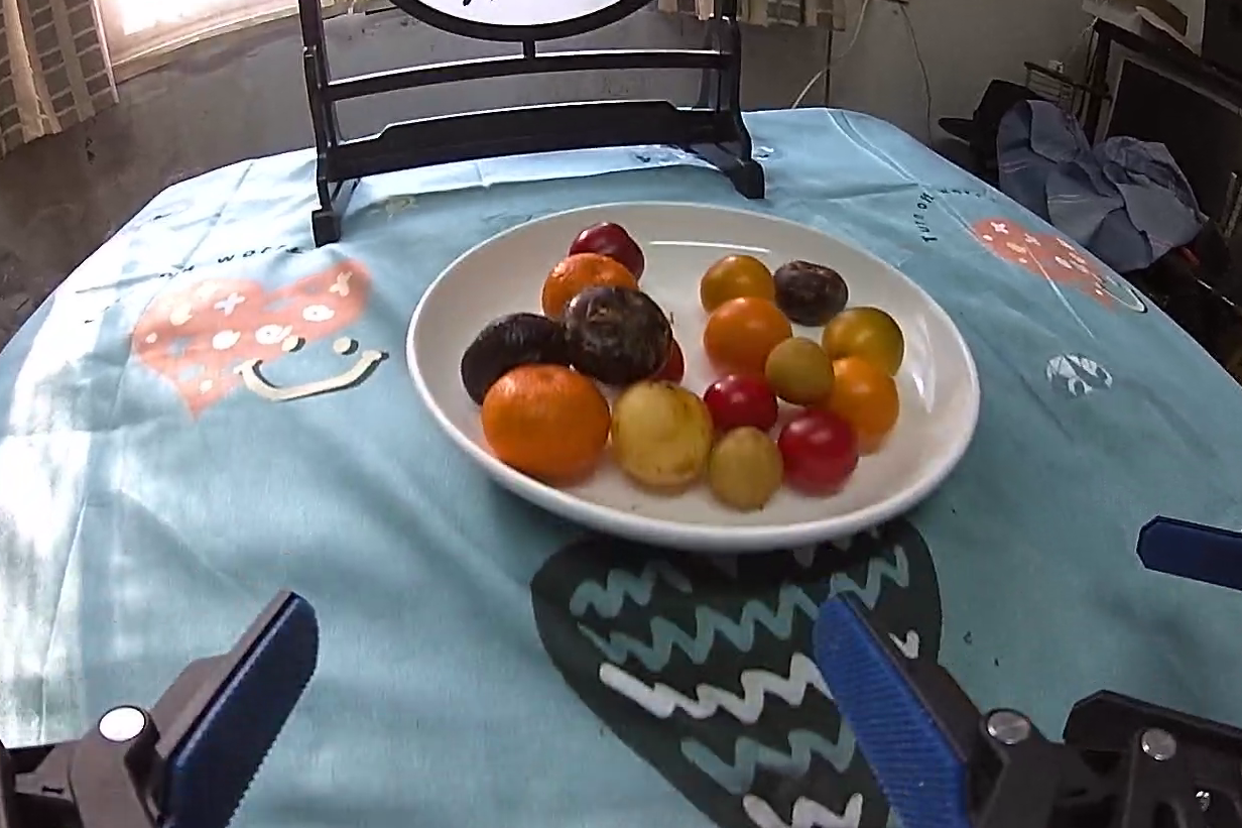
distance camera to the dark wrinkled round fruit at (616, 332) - 22.2 cm
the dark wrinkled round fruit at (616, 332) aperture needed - 4.0 cm
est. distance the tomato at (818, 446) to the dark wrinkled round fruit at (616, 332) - 8.3 cm
